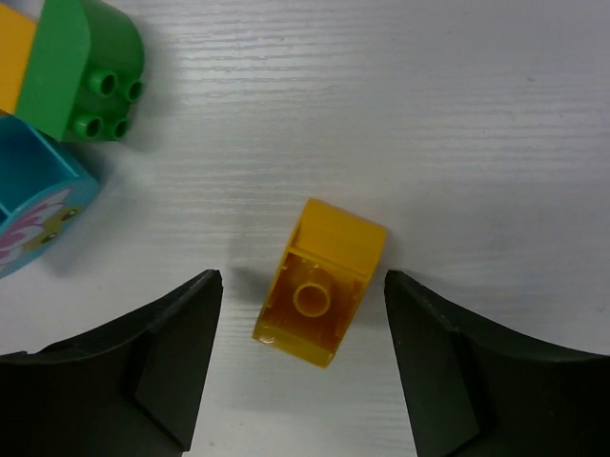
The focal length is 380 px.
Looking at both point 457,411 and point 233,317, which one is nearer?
point 457,411

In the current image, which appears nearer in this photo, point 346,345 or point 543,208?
point 543,208

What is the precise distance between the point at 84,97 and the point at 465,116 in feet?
0.43

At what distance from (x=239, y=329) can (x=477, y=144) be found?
0.12 m

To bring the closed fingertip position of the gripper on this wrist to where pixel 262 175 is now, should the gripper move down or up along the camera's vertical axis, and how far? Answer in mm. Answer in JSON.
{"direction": "up", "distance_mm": 41}

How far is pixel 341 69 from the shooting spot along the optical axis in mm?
136

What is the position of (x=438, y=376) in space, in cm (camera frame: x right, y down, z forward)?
(3.2, 3.5, 8.8)

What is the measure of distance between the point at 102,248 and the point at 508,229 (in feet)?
0.55

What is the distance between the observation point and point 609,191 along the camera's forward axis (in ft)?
0.43

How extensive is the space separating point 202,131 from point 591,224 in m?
0.15

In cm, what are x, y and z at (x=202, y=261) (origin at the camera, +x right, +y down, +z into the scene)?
(-4.2, 1.5, 16.1)

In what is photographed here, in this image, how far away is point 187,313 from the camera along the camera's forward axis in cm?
11.0

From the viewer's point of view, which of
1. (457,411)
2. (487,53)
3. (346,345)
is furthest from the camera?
(346,345)

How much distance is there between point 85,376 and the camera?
61 mm

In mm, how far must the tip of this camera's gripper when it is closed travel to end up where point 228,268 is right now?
33

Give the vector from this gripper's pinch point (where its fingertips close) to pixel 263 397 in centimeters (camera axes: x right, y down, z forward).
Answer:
(-1.7, 5.7, 2.2)

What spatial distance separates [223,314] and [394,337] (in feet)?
0.24

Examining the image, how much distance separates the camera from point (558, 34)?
0.406 ft

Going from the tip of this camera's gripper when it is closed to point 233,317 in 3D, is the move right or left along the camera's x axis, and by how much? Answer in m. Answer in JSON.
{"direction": "left", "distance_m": 0.030}

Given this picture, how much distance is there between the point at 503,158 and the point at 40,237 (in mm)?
180

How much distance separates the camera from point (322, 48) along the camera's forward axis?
5.35 inches

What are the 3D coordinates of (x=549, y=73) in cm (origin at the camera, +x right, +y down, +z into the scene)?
(8.5, -5.2, 12.7)

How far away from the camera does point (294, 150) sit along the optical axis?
145 mm

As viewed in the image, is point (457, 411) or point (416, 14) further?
point (416, 14)

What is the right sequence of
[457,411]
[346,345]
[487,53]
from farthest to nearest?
[346,345]
[487,53]
[457,411]

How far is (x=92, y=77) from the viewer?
12.2 centimetres

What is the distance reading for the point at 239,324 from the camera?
0.16 metres
